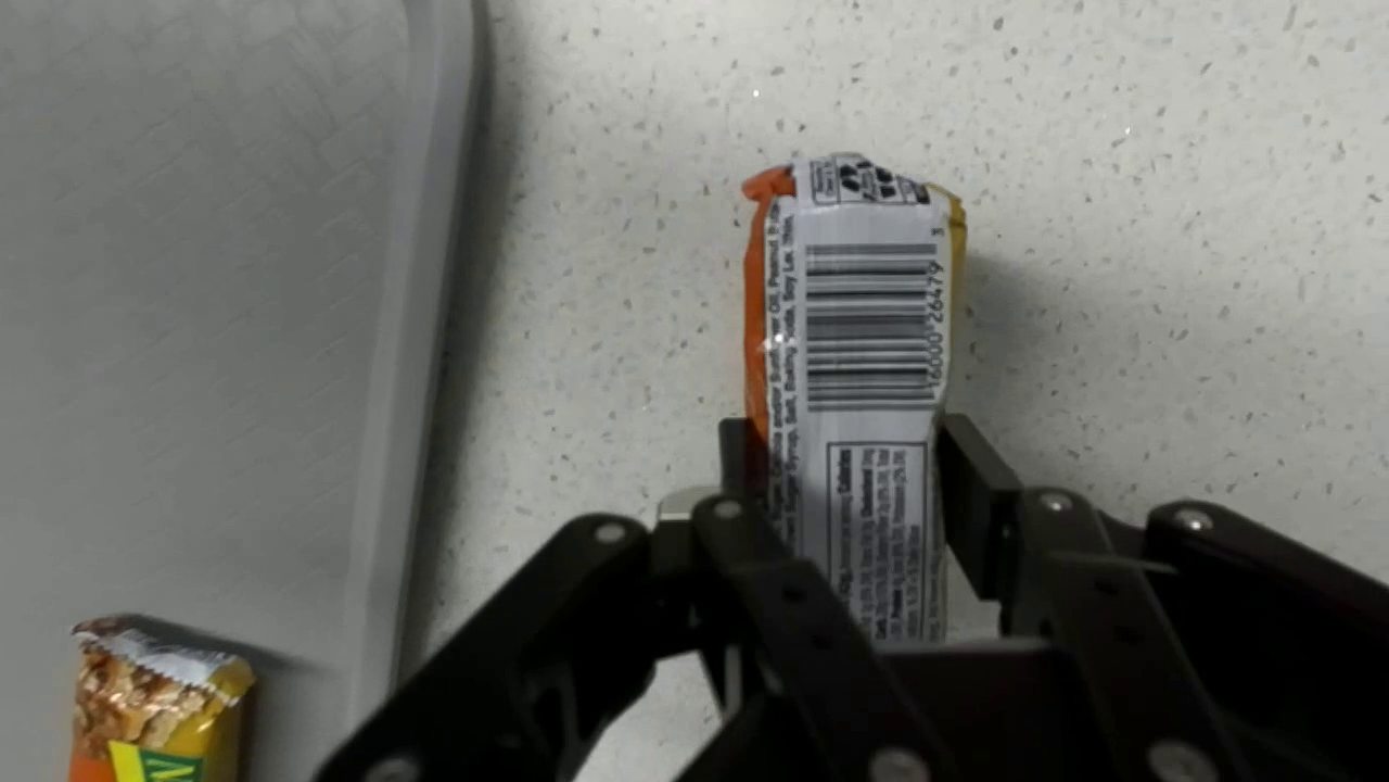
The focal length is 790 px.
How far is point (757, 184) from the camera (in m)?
0.165
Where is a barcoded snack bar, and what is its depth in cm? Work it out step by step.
Pixel: (855, 246)
Opposite edges: (747, 402), (943, 401)
Size in the image = √((943 − 747)² + (402 − 401)²) = 196 px
True size ≈ 3.9 cm
Distance = focal length × true size / size in the image = 790 × 3.9 / 196 = 15.7 cm
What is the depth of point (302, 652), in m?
0.236
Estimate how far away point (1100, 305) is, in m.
0.221
